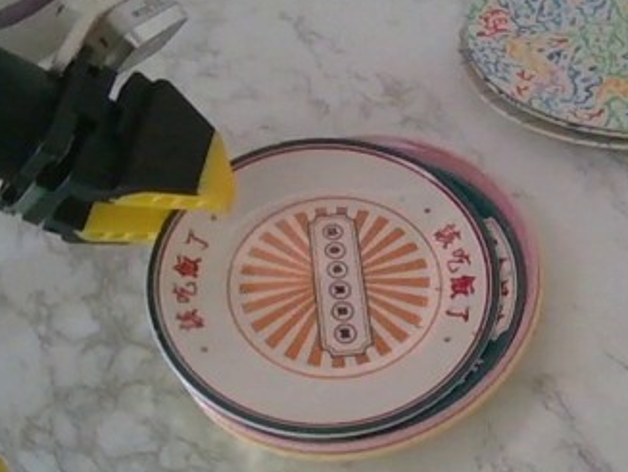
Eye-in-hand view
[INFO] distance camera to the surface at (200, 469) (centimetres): 38.3
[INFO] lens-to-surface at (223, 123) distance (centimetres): 57.0
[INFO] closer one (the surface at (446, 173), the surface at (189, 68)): surface at (446, 173)
